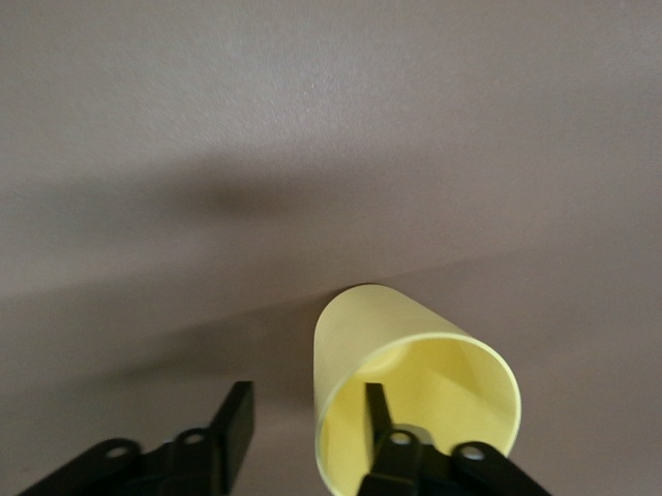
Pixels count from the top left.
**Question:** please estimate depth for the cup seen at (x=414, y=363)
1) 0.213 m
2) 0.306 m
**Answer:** 1

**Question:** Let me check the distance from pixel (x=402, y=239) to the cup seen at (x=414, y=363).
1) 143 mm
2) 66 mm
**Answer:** 2

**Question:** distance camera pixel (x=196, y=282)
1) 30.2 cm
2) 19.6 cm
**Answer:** 2

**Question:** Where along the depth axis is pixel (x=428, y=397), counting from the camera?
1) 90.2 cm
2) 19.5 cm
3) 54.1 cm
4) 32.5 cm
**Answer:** 2

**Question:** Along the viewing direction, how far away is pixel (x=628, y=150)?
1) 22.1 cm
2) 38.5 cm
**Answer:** 1

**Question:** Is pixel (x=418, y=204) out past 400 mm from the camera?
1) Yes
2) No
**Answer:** 2

